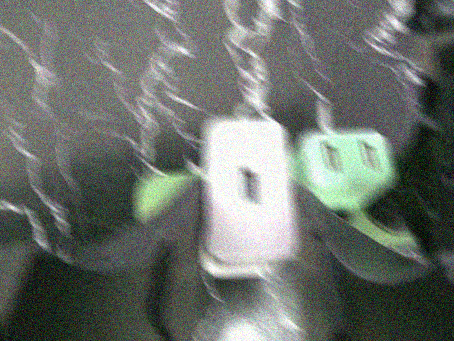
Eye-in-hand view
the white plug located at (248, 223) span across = 30 mm
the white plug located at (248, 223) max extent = 53 mm
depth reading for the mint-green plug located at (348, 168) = 164 mm
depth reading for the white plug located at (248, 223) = 130 mm
